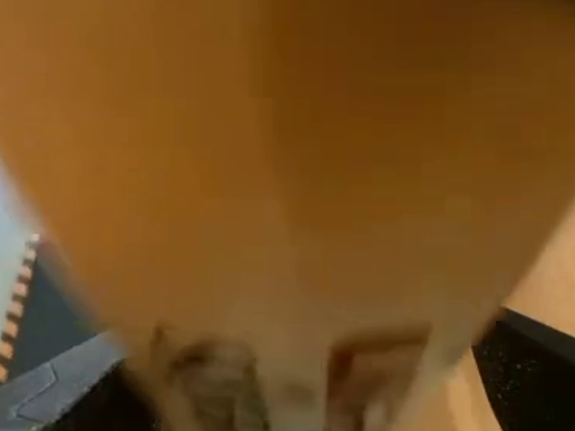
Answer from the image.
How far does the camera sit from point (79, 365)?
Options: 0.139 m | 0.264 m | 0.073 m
0.073 m
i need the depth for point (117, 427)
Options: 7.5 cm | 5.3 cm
7.5 cm
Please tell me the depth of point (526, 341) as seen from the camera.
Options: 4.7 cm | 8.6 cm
8.6 cm
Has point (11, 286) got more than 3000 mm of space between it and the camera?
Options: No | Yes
No
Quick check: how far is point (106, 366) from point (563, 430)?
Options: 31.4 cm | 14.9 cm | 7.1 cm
7.1 cm
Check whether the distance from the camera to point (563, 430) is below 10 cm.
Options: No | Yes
Yes
